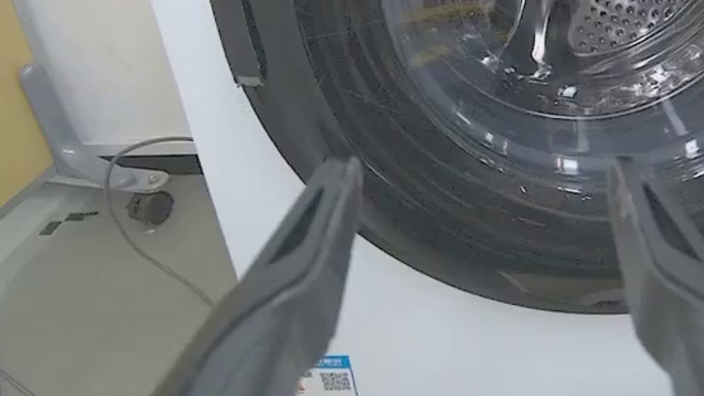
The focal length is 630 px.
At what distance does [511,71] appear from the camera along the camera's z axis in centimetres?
44.5

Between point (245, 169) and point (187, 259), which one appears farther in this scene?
point (187, 259)

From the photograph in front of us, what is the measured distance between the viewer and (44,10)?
1078 mm

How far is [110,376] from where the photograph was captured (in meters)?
0.86

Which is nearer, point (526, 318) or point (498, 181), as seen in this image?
point (498, 181)

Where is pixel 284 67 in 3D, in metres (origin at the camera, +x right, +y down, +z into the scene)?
(-0.042, -0.083, 0.412)

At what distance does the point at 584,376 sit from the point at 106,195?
0.89 m

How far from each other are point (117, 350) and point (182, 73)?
1.780 ft

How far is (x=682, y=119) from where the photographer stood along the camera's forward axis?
42.3 centimetres

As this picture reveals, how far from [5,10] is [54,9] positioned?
6.4 centimetres

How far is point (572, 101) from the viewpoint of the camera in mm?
447

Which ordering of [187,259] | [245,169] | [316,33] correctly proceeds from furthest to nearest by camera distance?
[187,259]
[245,169]
[316,33]

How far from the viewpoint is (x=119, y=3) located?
1.04 metres

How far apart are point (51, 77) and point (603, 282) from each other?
1.01m

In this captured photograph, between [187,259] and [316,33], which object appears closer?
[316,33]

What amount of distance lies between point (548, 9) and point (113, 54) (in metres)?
0.86

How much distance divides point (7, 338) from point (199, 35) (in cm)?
69.1

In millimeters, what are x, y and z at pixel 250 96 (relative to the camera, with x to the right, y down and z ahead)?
(-65, -66, 428)

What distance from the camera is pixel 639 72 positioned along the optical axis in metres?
0.42

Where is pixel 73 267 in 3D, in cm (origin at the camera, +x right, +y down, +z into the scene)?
(-41.0, 10.0, 106.6)

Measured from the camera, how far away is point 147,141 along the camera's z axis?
3.915 feet

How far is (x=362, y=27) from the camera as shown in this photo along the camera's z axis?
1.347 ft

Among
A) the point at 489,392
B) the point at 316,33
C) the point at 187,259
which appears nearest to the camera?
the point at 316,33
